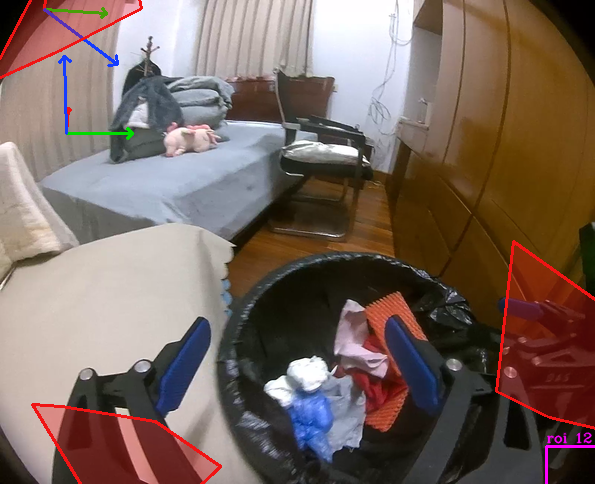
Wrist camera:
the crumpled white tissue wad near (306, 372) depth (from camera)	26.1 centimetres
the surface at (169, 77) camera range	96.9 centimetres
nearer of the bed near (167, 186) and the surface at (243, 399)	The surface at (243, 399)
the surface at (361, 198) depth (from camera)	186.8 centimetres
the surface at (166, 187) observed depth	63.3 centimetres
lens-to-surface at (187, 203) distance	66.5 centimetres
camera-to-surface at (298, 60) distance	168.4 centimetres
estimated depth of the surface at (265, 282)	28.7 centimetres
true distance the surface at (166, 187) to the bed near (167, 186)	0.7 centimetres
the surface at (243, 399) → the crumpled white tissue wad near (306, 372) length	11.6 centimetres
